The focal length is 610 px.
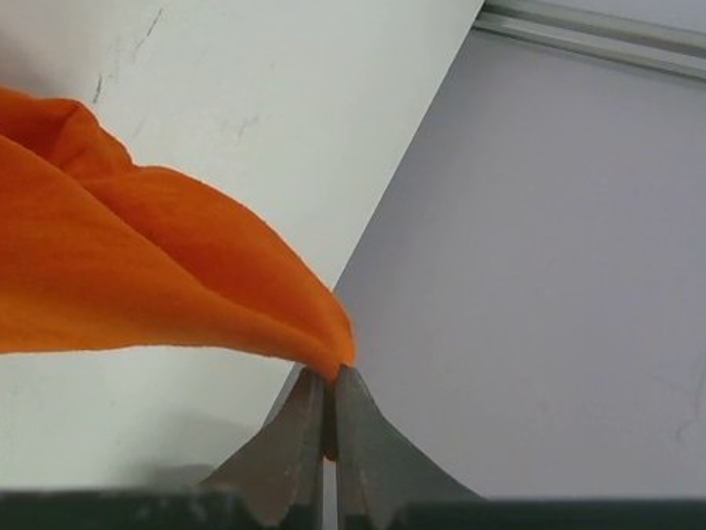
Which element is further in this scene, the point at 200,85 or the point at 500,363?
the point at 500,363

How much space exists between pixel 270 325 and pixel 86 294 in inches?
2.06

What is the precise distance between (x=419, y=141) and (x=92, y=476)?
0.417 m

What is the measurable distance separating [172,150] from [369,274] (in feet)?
0.962

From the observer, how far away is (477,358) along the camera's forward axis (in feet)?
1.753

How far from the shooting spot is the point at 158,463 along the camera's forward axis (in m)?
0.426

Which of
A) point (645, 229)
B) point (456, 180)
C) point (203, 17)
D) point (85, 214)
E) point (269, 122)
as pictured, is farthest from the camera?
point (456, 180)

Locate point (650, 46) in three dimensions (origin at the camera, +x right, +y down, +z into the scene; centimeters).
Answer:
(25.0, -18.3, 53.0)

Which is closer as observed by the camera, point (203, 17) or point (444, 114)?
point (203, 17)

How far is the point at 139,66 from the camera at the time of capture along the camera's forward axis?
0.973 feet

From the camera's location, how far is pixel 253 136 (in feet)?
1.250

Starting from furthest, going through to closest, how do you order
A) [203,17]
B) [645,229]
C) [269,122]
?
1. [645,229]
2. [269,122]
3. [203,17]

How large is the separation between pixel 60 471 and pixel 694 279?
478 millimetres

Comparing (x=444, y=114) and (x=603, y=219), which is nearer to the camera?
(x=603, y=219)

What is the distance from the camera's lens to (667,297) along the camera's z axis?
0.489 metres

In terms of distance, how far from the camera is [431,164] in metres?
0.600

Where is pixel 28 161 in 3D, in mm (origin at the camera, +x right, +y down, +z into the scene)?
(-94, -30, 175)

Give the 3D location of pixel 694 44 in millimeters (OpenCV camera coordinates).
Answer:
(276, -178, 512)

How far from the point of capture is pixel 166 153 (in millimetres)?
330

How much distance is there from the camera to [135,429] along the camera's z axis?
15.42 inches

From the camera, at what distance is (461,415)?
20.72 inches

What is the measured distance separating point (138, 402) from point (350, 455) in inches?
13.12

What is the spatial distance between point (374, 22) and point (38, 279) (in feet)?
1.112
